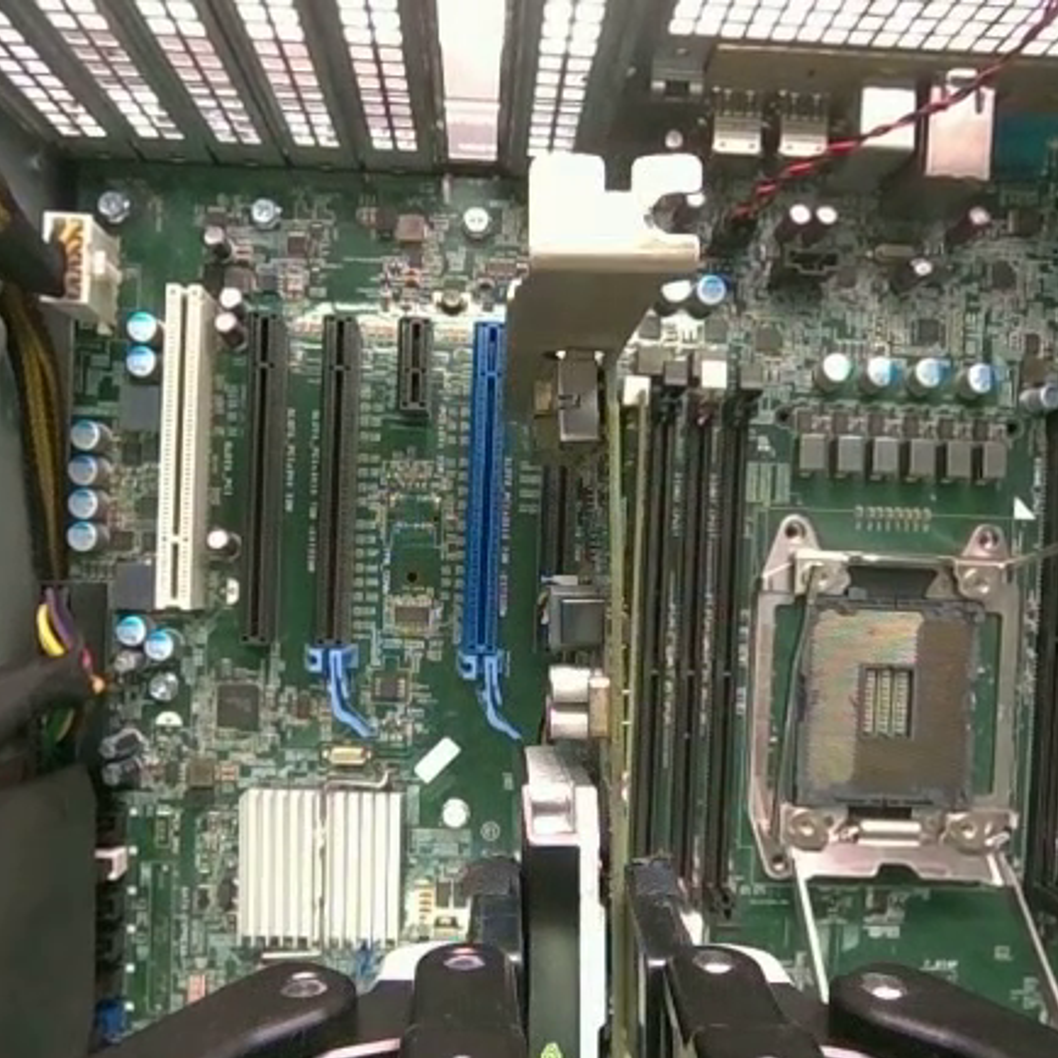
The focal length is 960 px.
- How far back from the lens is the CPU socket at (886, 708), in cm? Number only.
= 27.2
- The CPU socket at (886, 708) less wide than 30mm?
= no
